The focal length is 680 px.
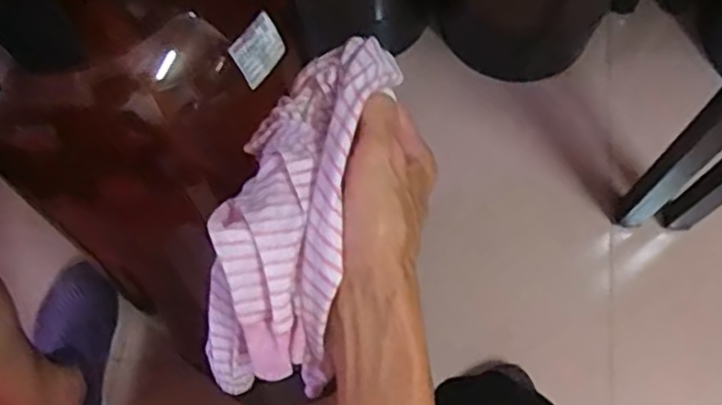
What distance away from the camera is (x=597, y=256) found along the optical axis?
853 mm

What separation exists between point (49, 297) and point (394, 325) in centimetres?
56.9

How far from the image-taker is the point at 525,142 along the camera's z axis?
2.936 feet

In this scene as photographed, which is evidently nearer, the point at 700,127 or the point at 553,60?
the point at 700,127

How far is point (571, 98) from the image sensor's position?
2.975 ft

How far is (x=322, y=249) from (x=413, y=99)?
623 mm

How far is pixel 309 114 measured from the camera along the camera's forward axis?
1.259 ft

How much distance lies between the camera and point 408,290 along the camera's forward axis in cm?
32.1

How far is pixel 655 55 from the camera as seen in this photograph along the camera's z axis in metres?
0.88

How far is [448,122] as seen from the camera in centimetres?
91.7

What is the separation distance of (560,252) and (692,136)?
0.755 feet

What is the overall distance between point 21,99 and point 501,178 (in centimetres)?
61.8

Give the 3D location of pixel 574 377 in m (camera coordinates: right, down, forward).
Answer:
(0.252, 0.206, 0.794)

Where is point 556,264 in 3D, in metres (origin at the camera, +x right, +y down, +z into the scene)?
(0.244, 0.077, 0.844)

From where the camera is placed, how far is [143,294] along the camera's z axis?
0.60m

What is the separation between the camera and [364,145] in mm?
342

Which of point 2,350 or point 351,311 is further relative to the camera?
point 2,350

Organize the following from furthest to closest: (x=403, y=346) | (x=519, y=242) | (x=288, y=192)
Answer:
(x=519, y=242) → (x=288, y=192) → (x=403, y=346)

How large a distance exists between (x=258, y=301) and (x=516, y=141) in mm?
623

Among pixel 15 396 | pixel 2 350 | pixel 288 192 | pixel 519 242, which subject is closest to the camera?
pixel 288 192

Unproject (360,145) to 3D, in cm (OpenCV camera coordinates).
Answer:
(0.0, -2.9, 34.3)

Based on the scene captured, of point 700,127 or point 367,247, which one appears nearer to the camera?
point 367,247

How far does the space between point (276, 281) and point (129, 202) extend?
220 mm
